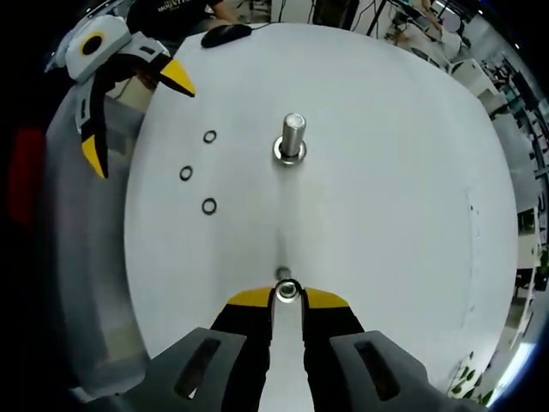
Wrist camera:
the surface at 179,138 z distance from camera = 21 cm.
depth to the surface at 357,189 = 20 cm.
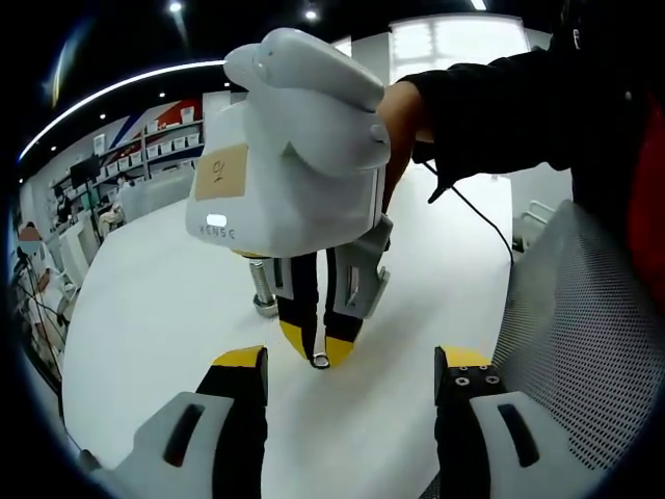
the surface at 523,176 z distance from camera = 166 cm.
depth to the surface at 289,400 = 15 cm.
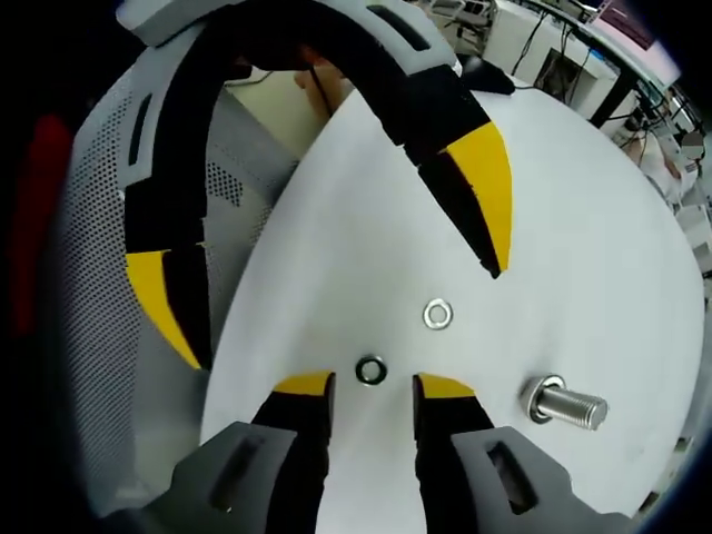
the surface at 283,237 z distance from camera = 16 cm.
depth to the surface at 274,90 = 105 cm.
